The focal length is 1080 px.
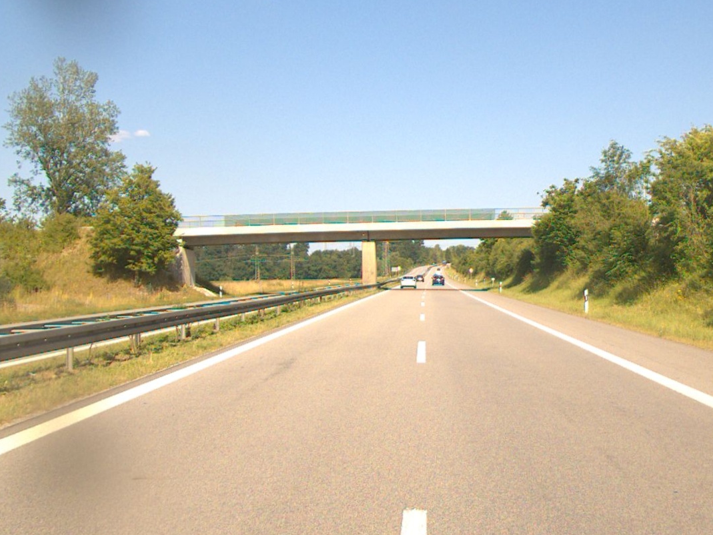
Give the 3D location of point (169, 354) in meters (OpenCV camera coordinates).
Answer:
(-3.40, 1.52, 20.15)

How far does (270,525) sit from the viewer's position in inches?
261

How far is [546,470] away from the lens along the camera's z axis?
8.39 meters

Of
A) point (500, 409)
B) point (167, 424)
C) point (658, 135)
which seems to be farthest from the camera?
point (658, 135)

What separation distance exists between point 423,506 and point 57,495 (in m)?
2.52

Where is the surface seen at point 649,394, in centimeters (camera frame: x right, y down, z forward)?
(376, 155, 1352)

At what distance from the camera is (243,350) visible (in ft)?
71.5

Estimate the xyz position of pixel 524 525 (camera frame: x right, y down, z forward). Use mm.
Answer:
(1017, 1491, 6453)

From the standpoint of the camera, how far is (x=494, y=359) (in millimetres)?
19452

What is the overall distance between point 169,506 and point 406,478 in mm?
1803

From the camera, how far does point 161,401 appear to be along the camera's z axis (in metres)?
13.2

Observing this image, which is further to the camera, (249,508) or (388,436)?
(388,436)

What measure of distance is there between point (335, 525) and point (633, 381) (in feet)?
31.1

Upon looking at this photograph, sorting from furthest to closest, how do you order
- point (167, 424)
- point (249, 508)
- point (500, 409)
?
1. point (500, 409)
2. point (167, 424)
3. point (249, 508)

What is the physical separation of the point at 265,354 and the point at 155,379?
5.04 meters

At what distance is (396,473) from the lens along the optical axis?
8305 mm

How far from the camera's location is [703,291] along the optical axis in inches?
1475

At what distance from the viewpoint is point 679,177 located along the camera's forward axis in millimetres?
46914

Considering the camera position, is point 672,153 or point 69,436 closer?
point 69,436

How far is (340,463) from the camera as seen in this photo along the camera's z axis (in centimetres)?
875

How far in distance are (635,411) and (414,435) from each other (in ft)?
10.2

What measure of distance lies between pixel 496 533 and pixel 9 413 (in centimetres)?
719
